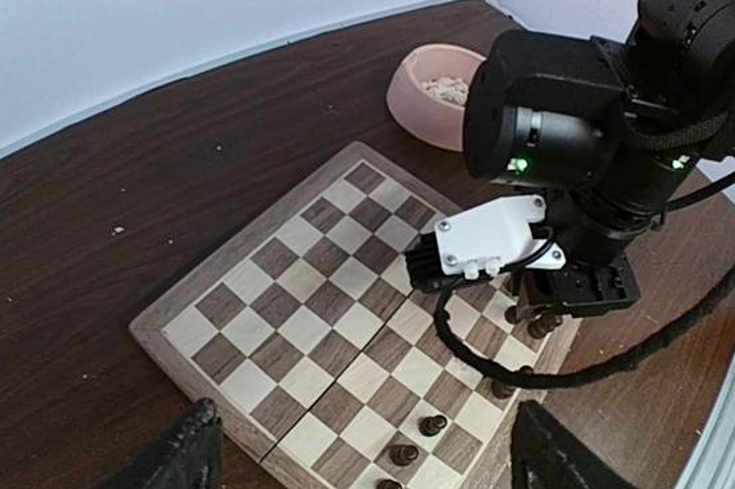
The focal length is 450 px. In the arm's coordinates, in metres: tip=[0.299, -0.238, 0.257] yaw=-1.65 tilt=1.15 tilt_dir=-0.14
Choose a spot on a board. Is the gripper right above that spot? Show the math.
Board: at (302, 328)
Going straight down, the gripper lands at: (319, 486)
Gap right in the picture ≈ -0.018 m
Gap up in the picture ≈ 0.119 m
Picture right, in the arm's axes = (cos(yaw), sin(yaw)) = (cos(-1.65), sin(-1.65)) = (-0.079, -0.997)
Picture up, in the arm's axes = (-sin(yaw), cos(yaw)) = (0.997, -0.079)
Move = gap right × picture right + gap up × picture up = -0.018 × (-0.079, -0.997) + 0.119 × (0.997, -0.079) = (0.120, 0.009) m
Goal = tip + move = (0.299, -0.238) + (0.120, 0.009) = (0.419, -0.229) m
Length of the move = √(0.120² + 0.009²) = 0.120 m
Lined up (within 0.02 m)? 0.120 ≥ 0.02, so no
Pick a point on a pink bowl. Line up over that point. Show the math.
Pink bowl: at (433, 119)
Going straight down, the gripper lands at: (319, 486)
Gap right in the picture ≈ 0.104 m
Gap up in the picture ≈ 0.373 m
Picture right, in the arm's axes = (cos(yaw), sin(yaw)) = (cos(-1.65), sin(-1.65)) = (-0.079, -0.997)
Picture up, in the arm's axes = (-sin(yaw), cos(yaw)) = (0.997, -0.079)
Move = gap right × picture right + gap up × picture up = 0.104 × (-0.079, -0.997) + 0.373 × (0.997, -0.079) = (0.364, -0.133) m
Goal = tip + move = (0.299, -0.238) + (0.364, -0.133) = (0.663, -0.371) m
Length of the move = √(0.364² + (-0.133)²) = 0.388 m
Lined up already (within 0.02 m)? 0.388 ≥ 0.02, so no
